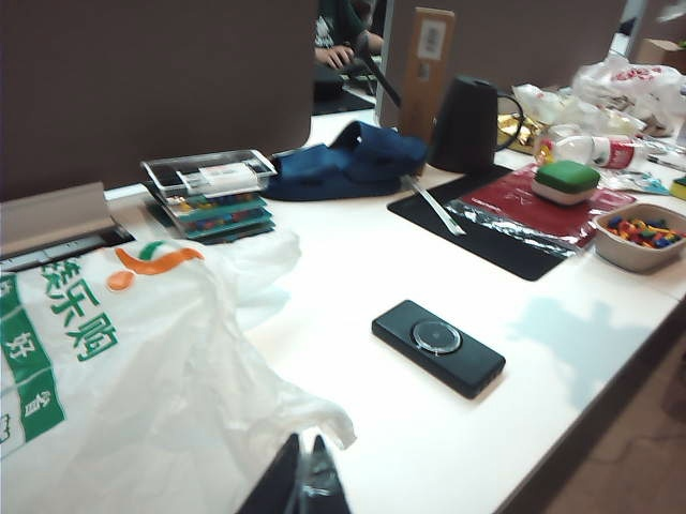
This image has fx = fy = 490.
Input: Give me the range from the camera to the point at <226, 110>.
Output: It's roughly 83.3 centimeters from the lens.
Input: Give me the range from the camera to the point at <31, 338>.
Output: It's roughly 30.6 centimeters from the lens.
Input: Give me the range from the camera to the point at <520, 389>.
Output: It's roughly 50.7 centimeters from the lens.
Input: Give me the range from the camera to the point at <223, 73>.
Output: It's roughly 79.6 centimeters from the lens.
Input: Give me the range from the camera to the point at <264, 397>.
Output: It's roughly 27.8 centimeters from the lens.
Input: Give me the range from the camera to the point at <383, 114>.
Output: It's roughly 110.9 centimeters from the lens.
